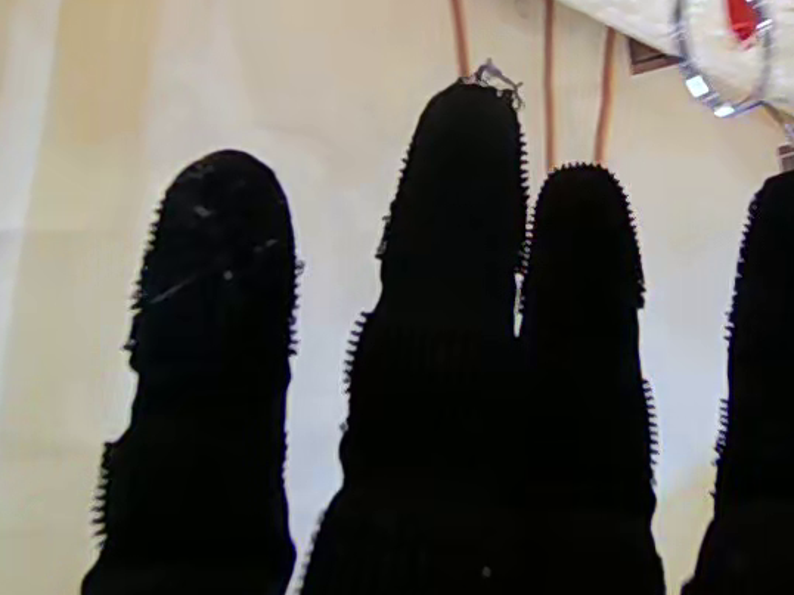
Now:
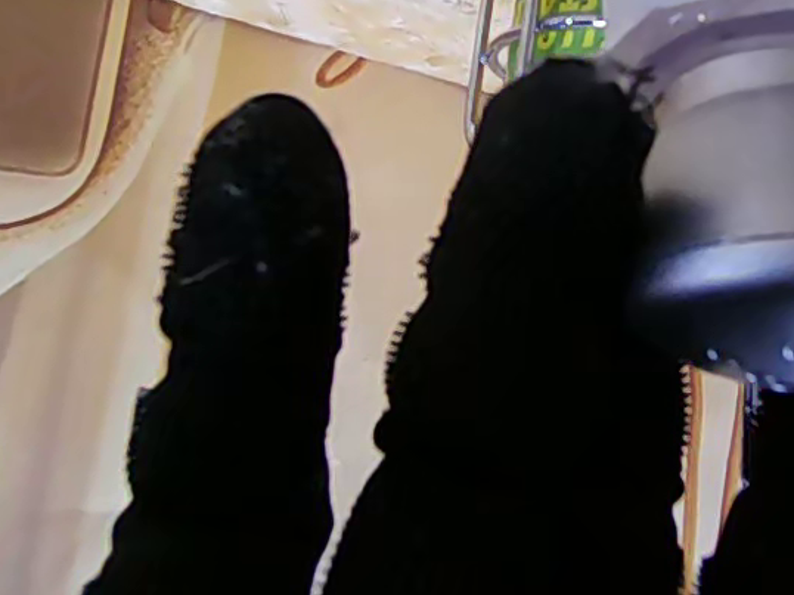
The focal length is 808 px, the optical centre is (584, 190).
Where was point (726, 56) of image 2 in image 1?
out of view
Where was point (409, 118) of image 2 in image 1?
out of view
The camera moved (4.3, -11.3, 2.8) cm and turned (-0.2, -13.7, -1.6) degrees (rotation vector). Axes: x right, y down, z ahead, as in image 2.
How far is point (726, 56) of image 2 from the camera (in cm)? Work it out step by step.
Match in image 1: out of view, so can't triangulate
Depth ≈ 9.4 cm
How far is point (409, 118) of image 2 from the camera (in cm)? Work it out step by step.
Match in image 1: out of view, so can't triangulate
Depth ≈ 42.6 cm
